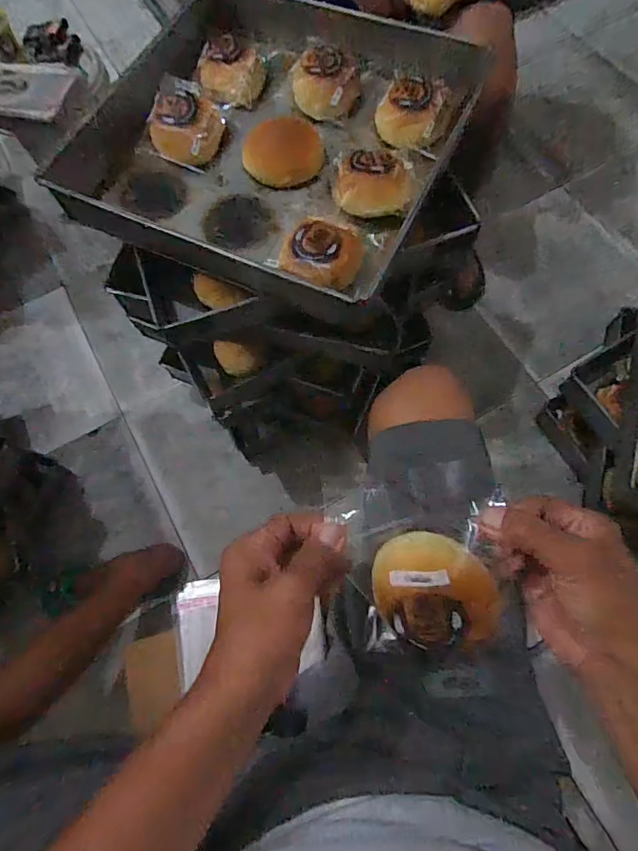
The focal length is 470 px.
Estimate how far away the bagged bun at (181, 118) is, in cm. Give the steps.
Opposite edges: (196, 84), (167, 162)
Real size ≈ 10.5 cm
Size in pixels = sqrt((196 - 167)^2 + (162 - 84)^2) = 83 px
Distance = focal length * real size / size in pixels = 470 * 10.5 / 83 = 59.5 cm
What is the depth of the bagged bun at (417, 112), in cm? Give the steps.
Opposite edges: (374, 113), (450, 112)
Real size ≈ 9.7 cm
Size in pixels = sqrt((450 - 374)^2 + (113 - 112)^2) = 76 px
Distance = focal length * real size / size in pixels = 470 * 9.7 / 76 = 60.0 cm
